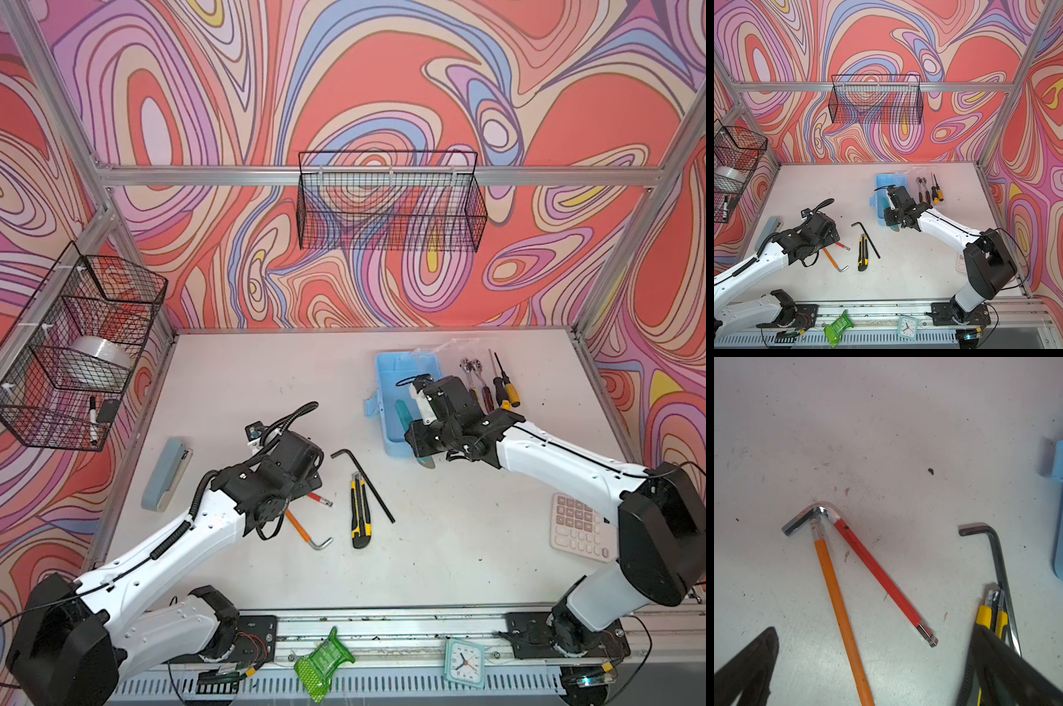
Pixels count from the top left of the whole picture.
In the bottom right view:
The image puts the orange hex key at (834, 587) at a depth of 7 inches.
